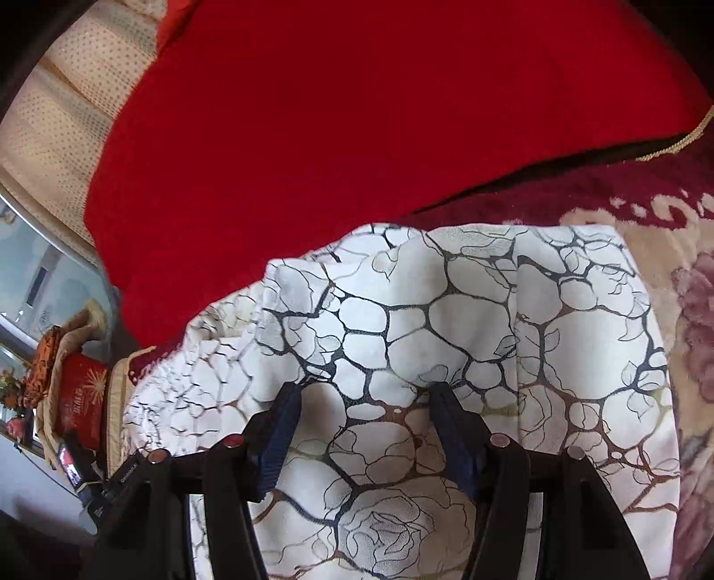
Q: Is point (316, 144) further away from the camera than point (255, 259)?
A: no
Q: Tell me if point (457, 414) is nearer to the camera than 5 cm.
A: no
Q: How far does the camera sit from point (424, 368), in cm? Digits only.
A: 12.3
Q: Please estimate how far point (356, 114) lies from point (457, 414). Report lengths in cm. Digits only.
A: 29.7
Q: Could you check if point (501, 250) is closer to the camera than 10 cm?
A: no
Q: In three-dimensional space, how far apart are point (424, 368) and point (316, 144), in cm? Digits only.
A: 27.7
